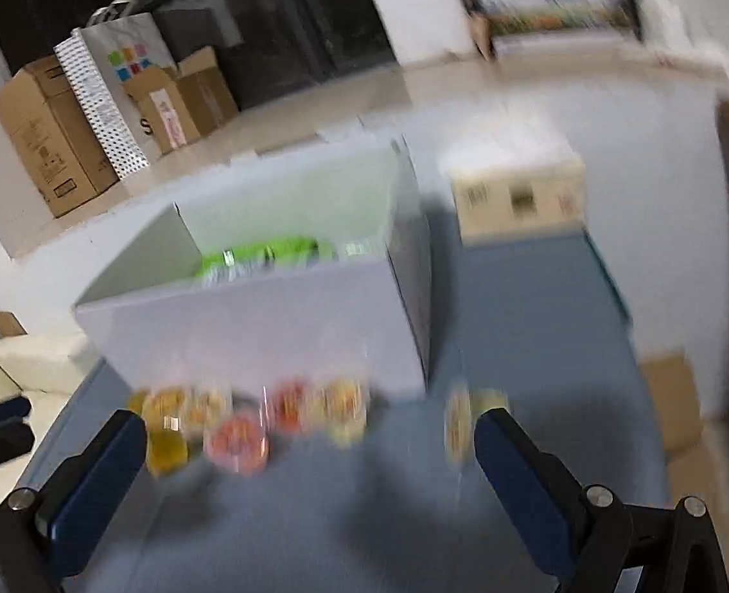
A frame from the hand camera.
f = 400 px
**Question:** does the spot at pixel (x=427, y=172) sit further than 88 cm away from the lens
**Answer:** no

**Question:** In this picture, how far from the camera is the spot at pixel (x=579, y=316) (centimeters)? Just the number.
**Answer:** 27.3

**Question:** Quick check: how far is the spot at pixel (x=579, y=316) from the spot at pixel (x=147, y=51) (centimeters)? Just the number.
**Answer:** 107.6

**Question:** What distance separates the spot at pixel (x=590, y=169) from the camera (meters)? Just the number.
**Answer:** 0.391

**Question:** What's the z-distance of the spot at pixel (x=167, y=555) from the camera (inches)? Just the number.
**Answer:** 7.9

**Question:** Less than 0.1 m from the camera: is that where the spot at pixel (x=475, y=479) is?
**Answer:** no

